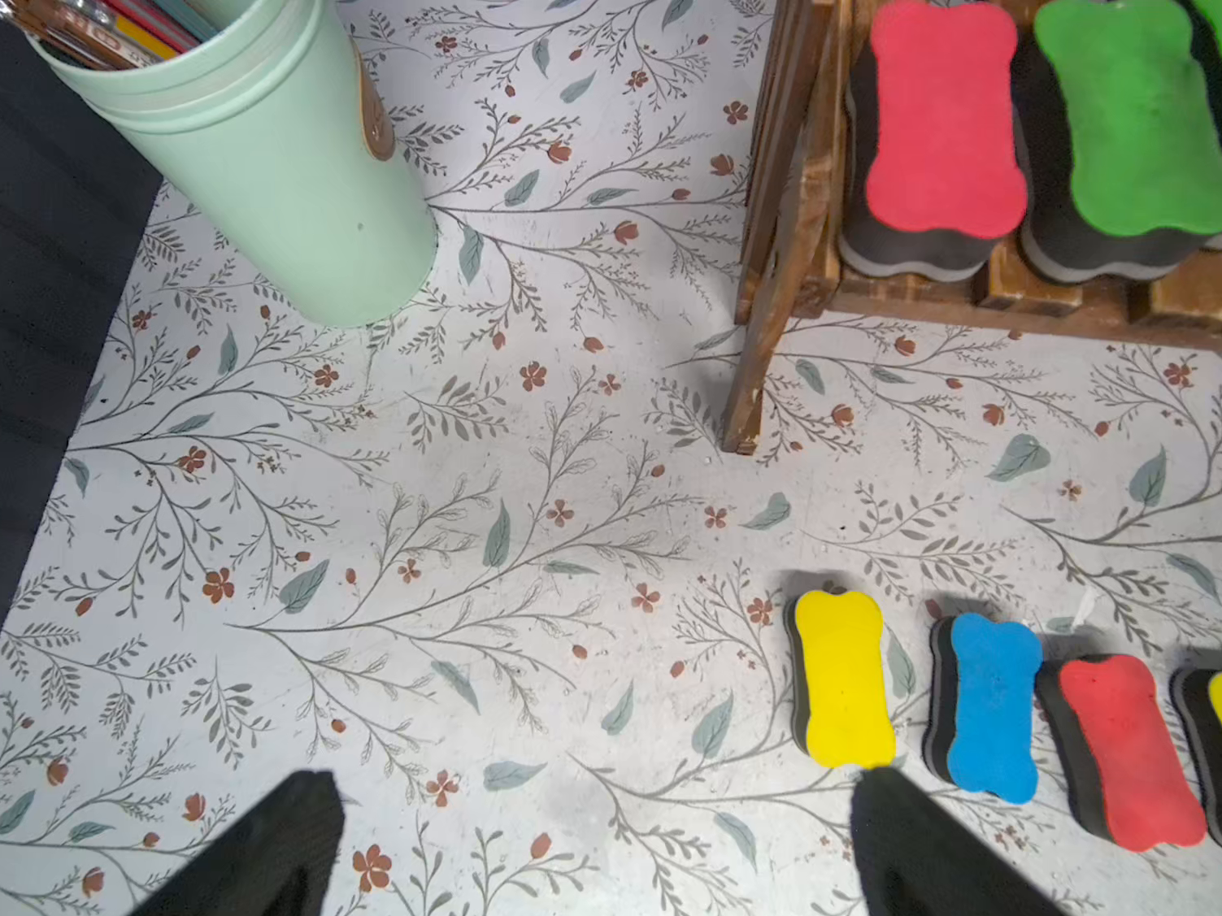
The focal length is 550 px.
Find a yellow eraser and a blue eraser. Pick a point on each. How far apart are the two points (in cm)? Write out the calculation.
Yellow eraser: at (844, 729), depth ~ 24.0 cm
Blue eraser: at (996, 652), depth ~ 24.3 cm
Offset in the image plane ~ 7.6 cm
Depth offset = 24.3 - 24.0 = 0.3 cm
Distance = sqrt(offset in the image plane**2 + depth offset**2) = sqrt(7.6**2 + 0.3**2) = 7.6 cm
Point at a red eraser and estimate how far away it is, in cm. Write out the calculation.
Position in the image: (947, 180)
Edge pixels: (878, 117), (1012, 121)
Span in pixels = sqrt((1012 - 878)**2 + (121 - 117)**2) = 134 px
Actual span ~ 3.2 cm
Distance = focal length * actual span / span in pixels = 550 * 3.2 / 134 = 13.1 cm
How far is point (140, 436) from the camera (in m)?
0.335
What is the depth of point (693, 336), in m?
0.317
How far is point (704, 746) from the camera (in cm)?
26.2
